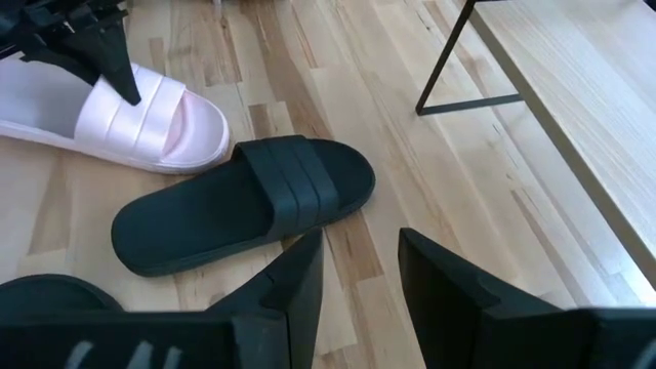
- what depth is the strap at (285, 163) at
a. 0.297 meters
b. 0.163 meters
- a.
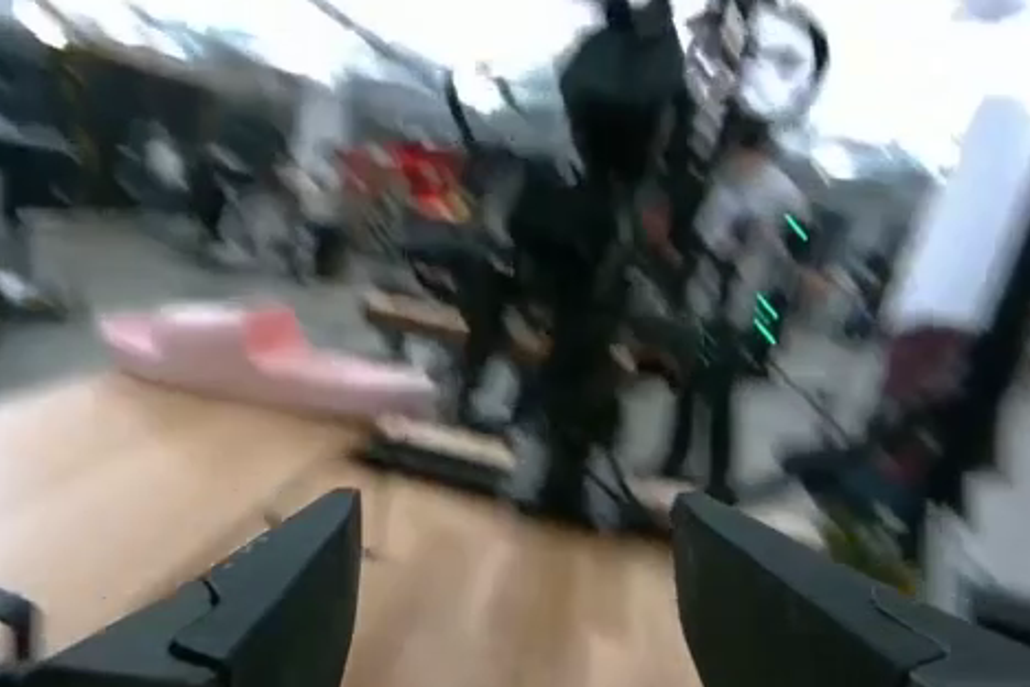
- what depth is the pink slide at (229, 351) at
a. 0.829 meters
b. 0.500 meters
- b.
